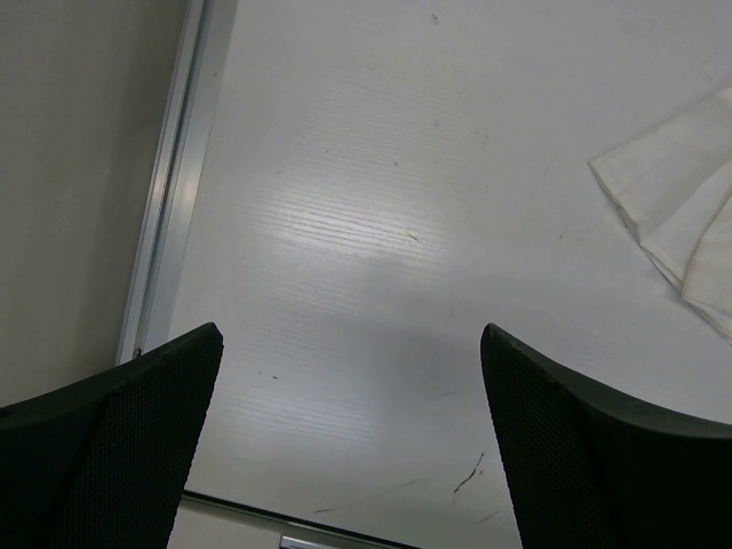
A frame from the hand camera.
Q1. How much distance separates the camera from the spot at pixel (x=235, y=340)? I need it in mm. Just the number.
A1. 358

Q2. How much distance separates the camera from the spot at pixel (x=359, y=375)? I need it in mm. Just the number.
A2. 356

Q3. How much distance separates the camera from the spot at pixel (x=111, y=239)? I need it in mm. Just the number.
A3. 361

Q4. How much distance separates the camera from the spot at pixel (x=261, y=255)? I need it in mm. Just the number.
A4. 355

